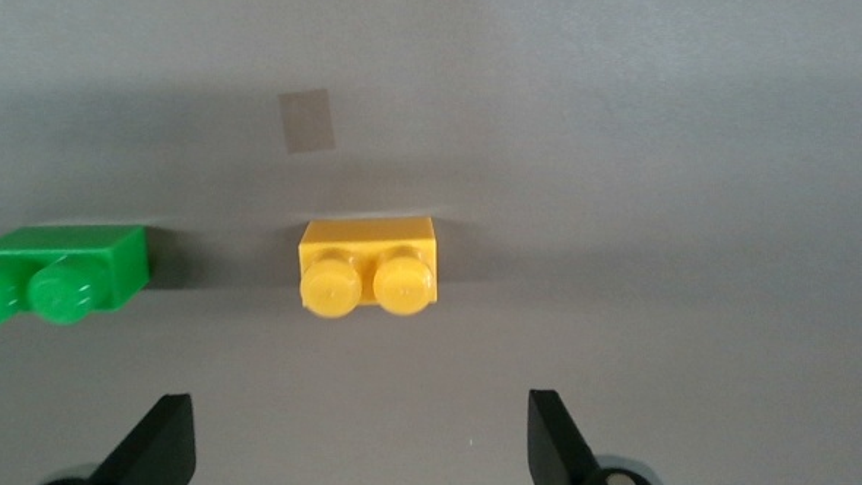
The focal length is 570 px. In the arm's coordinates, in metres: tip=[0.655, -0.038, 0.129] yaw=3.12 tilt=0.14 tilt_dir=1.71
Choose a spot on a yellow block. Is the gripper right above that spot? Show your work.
Yellow block: pixel (357, 262)
Going straight down, the gripper lands at: (370, 286)
Gap right in the picture ≈ -0.006 m
Gap up in the picture ≈ 0.007 m
Picture right, in the arm's axes = (cos(yaw), sin(yaw)) = (cos(3.12), sin(3.12)) = (-1.000, 0.022)
Picture up, in the arm's axes = (-sin(yaw), cos(yaw)) = (-0.022, -1.000)
Move = gap right × picture right + gap up × picture up = -0.006 × (-1.000, 0.022) + 0.007 × (-0.022, -1.000) = (0.006, -0.007) m
Goal = tip + move = (0.655, -0.038) + (0.006, -0.007) = (0.661, -0.045) m
Distance to move = √(0.006² + (-0.007)²) = 0.009 m
Lined up (within 0.02 m)? 0.009 < 0.02, so yes
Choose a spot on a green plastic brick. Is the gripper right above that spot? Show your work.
Green plastic brick: pixel (62, 273)
Going straight down, the gripper lands at: (370, 286)
Gap right in the picture ≈ -0.131 m
Gap up in the picture ≈ 0.012 m
Picture right, in the arm's axes = (cos(yaw), sin(yaw)) = (cos(3.12), sin(3.12)) = (-1.000, 0.022)
Picture up, in the arm's axes = (-sin(yaw), cos(yaw)) = (-0.022, -1.000)
Move = gap right × picture right + gap up × picture up = -0.131 × (-1.000, 0.022) + 0.012 × (-0.022, -1.000) = (0.131, -0.015) m
Goal = tip + move = (0.655, -0.038) + (0.131, -0.015) = (0.786, -0.053) m
Distance to move = √(0.131² + (-0.015)²) = 0.132 m
Lined up (within 0.02 m)? 0.132 ≥ 0.02, so no
